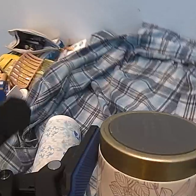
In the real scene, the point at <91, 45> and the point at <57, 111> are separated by 17 cm, point to point.
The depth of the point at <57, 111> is 38 cm.
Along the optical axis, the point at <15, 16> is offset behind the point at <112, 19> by 21 cm.
